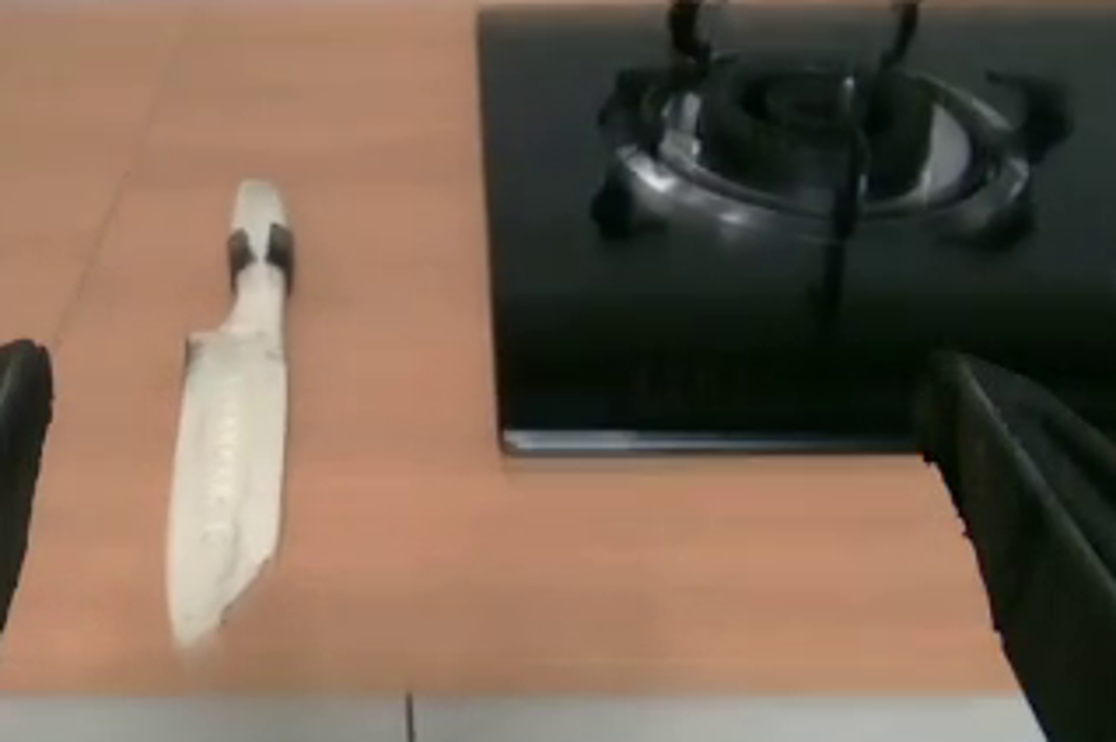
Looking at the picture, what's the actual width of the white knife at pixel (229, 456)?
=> 3.8 centimetres
